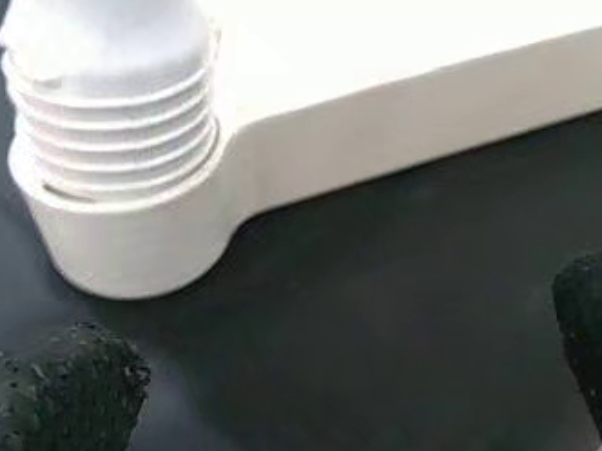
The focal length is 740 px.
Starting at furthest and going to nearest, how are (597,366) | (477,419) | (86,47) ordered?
(477,419), (86,47), (597,366)

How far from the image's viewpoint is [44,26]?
0.173 metres

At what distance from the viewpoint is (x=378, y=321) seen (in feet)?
0.774

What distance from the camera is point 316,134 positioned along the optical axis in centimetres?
24.3

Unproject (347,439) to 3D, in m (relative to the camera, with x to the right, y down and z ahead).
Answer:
(0.013, 0.062, 0.210)

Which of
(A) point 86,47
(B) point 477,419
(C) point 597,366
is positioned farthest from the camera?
(B) point 477,419

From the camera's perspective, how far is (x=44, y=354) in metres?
0.083

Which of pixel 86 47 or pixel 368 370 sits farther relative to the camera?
pixel 368 370

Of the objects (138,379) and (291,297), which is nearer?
(138,379)

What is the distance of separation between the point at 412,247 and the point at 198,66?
104 millimetres

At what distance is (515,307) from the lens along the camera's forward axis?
0.242 m

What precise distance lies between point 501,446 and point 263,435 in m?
0.071

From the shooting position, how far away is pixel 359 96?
0.238m

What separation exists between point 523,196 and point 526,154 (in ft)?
0.074

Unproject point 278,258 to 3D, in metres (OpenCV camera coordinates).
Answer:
(-0.008, 0.012, 0.251)

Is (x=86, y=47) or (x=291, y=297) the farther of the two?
(x=291, y=297)

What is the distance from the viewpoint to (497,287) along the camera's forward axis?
247 mm

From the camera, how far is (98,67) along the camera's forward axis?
0.175 metres

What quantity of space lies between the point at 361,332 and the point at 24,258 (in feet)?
0.378

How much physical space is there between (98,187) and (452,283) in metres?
0.118

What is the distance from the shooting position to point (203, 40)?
0.620 feet

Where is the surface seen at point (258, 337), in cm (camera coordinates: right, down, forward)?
(-1.3, 3.5, 23.1)

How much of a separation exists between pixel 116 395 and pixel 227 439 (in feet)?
0.392
